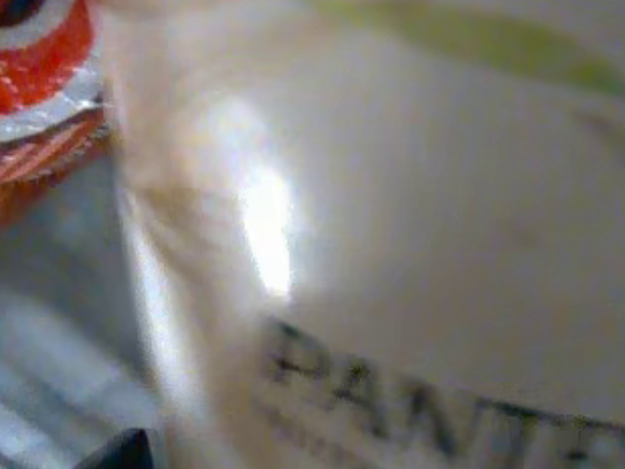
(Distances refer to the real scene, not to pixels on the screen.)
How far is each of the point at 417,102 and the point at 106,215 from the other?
0.136ft

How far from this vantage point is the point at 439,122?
0.248 ft

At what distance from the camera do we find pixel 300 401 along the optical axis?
0.267 ft

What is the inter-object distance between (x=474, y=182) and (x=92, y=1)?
52mm

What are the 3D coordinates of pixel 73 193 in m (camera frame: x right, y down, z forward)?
(-0.030, -0.005, 0.084)

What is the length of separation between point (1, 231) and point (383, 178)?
0.054 metres

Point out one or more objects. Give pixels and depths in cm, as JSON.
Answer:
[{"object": "white Pantene bottle", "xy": [484, 269], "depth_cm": 7.8}]

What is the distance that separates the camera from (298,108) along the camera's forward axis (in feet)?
0.258

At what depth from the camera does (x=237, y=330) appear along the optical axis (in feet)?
0.283

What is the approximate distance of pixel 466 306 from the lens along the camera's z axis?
0.079 m

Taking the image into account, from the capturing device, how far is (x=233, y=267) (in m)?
0.085

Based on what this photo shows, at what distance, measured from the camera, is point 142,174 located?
0.287ft

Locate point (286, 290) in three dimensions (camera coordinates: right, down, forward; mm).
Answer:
(-3, 7, 83)

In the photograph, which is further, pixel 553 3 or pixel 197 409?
pixel 197 409

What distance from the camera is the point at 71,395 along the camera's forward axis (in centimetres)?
11.3
